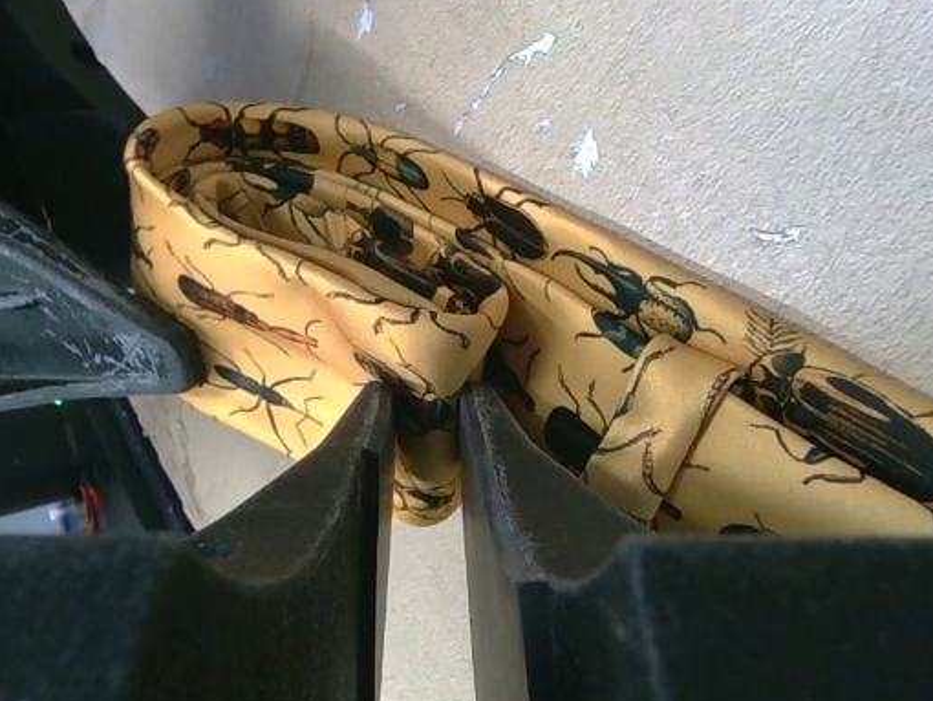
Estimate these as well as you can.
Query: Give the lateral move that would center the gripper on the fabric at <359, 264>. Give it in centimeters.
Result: Left: 1.2 centimeters
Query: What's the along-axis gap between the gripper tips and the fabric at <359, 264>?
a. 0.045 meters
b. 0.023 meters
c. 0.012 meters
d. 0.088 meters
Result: c.
